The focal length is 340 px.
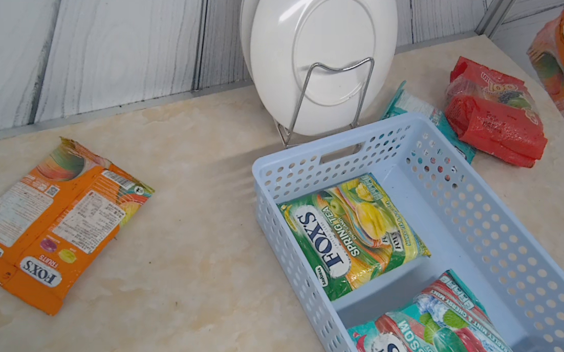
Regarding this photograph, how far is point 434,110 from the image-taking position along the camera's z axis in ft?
1.861

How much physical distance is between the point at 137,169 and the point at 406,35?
546 millimetres

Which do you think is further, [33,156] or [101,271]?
[33,156]

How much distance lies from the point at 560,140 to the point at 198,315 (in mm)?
662

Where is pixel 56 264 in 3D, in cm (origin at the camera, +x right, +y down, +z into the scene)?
(-22.3, 8.3, 32.7)

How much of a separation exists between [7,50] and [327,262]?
41.8 centimetres

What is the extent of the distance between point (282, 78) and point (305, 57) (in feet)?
0.109

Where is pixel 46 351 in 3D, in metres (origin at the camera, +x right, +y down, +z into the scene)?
(-0.218, 0.152, 0.295)

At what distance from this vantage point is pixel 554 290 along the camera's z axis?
1.167 feet

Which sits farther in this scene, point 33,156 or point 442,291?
point 33,156

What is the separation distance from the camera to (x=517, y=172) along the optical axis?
0.550 metres

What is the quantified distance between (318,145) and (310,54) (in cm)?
9.7

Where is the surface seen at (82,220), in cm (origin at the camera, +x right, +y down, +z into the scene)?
(-21.2, 4.7, 35.7)

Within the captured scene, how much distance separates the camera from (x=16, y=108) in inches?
17.17

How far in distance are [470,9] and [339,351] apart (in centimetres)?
70.8

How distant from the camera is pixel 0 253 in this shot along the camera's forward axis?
32.7 cm

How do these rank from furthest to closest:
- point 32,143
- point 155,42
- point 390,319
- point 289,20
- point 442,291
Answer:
point 155,42
point 32,143
point 289,20
point 442,291
point 390,319

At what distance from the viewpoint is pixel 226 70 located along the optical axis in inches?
22.01

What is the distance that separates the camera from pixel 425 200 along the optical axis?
475 millimetres

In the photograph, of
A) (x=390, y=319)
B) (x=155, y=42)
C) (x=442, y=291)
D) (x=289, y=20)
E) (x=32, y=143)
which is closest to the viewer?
(x=390, y=319)

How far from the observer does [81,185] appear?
0.378 m

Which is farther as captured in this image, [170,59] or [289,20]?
[170,59]

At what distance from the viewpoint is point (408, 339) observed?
31.8 cm
